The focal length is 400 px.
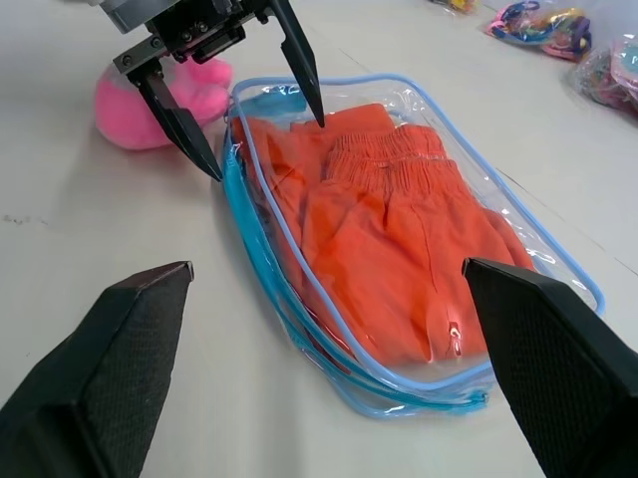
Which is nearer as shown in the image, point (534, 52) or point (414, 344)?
point (414, 344)

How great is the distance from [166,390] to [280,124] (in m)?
0.249

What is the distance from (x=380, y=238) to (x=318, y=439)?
114mm

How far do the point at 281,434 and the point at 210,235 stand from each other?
0.128 m

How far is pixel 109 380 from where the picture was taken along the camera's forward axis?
60 mm

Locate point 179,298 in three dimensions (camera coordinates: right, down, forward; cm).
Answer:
(-3.2, 1.4, 9.3)

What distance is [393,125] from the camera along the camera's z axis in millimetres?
313

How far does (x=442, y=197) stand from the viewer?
263mm

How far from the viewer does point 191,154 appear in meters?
0.233

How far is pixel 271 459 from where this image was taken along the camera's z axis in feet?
0.590

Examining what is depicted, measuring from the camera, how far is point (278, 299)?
8.23 inches

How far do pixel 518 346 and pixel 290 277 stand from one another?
0.145 metres

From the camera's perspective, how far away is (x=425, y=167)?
0.908 feet

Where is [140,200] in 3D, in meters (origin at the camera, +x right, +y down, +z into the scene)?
(-0.114, -0.025, 0.258)

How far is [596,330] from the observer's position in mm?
63

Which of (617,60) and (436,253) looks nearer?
(436,253)

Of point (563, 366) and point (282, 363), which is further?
point (282, 363)

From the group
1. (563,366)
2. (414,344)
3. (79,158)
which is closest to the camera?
(563,366)

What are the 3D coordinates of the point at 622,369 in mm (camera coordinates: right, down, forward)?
(45, 19, 57)

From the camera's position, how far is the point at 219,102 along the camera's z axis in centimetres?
28.2

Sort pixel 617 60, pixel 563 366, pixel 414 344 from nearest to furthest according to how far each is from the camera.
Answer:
1. pixel 563 366
2. pixel 414 344
3. pixel 617 60

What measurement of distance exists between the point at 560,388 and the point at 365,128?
263mm
